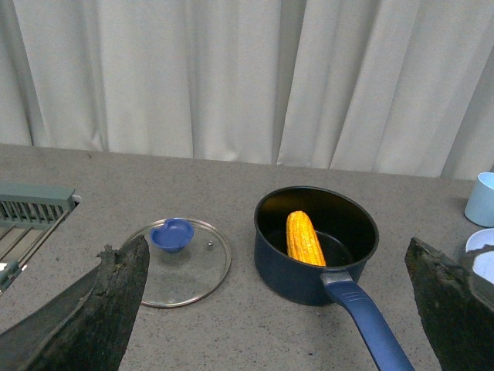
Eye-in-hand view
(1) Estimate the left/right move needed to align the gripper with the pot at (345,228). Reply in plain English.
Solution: The side-to-side move that centers the gripper on the pot is 5.8 in to the right.
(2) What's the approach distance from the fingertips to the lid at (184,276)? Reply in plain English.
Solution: In the gripper's forward direction, the gap from the tips to the lid at (184,276) measures 9.5 in.
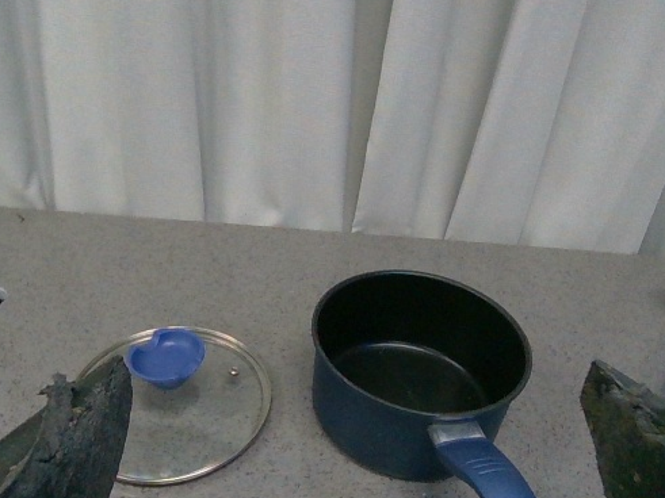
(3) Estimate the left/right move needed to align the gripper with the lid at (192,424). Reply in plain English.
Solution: The side-to-side move that centers the gripper on the lid at (192,424) is 3.8 in to the left.
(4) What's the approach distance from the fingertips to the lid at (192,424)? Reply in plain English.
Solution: In the gripper's forward direction, the gap from the tips to the lid at (192,424) measures 9.6 in.
